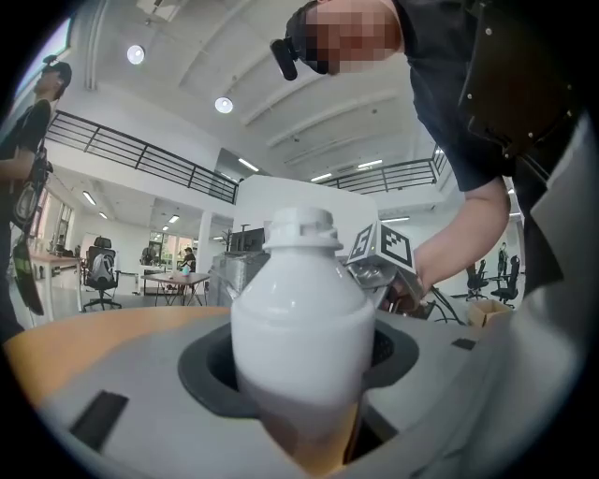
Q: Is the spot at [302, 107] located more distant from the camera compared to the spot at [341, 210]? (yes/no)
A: Yes
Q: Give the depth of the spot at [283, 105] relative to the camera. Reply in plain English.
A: Its depth is about 5.19 m.
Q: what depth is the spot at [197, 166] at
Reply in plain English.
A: Approximately 4.49 m.
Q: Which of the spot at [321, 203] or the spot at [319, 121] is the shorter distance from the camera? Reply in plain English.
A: That's the spot at [321, 203].
